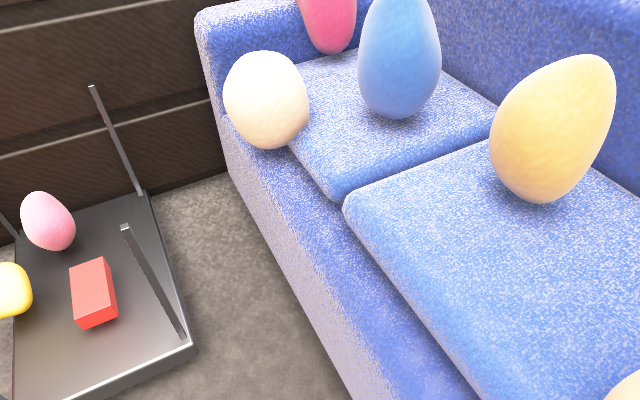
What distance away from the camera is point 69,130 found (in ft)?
3.772

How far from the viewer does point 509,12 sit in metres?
0.854

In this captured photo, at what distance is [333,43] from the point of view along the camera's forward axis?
1081 millimetres

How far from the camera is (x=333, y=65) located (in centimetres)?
112.4

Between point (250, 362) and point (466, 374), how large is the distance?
587 millimetres

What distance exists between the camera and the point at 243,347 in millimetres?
1033

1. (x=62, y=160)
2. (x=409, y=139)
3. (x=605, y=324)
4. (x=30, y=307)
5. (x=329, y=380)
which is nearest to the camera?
(x=605, y=324)

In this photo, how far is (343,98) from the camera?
1.005 m

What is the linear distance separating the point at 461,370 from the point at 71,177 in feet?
3.797

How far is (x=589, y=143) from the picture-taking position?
22.84 inches

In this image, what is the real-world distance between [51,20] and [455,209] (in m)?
0.984

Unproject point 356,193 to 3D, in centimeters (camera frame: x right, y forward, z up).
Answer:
(6.7, 77.8, 1.2)

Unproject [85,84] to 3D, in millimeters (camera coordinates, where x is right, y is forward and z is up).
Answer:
(-603, 1087, 297)

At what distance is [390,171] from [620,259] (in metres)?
0.401

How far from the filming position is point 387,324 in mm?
672

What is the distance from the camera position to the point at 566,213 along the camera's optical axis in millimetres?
718

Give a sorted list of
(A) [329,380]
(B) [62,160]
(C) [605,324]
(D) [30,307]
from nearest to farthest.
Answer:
(C) [605,324] < (A) [329,380] < (D) [30,307] < (B) [62,160]

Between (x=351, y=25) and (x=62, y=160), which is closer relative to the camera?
(x=351, y=25)

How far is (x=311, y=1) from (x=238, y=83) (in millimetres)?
326

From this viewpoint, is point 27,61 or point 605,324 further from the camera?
point 27,61

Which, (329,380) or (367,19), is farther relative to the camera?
(329,380)

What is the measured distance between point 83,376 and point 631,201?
1131 millimetres

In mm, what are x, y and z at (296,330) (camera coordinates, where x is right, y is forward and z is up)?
(-59, 1060, -327)
